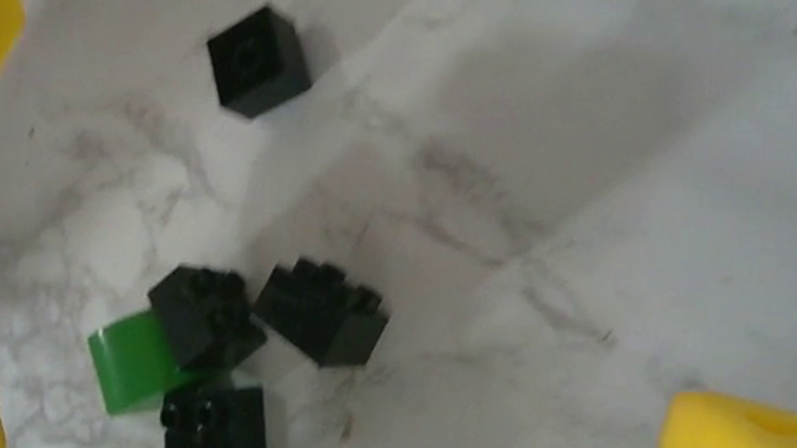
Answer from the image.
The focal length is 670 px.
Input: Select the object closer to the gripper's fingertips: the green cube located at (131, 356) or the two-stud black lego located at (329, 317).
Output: the two-stud black lego
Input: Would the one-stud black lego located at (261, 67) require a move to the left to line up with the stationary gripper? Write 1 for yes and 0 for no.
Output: 0
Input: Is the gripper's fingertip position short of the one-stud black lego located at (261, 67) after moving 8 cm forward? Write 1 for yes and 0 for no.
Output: 1
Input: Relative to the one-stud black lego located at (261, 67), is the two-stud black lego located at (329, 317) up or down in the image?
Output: down
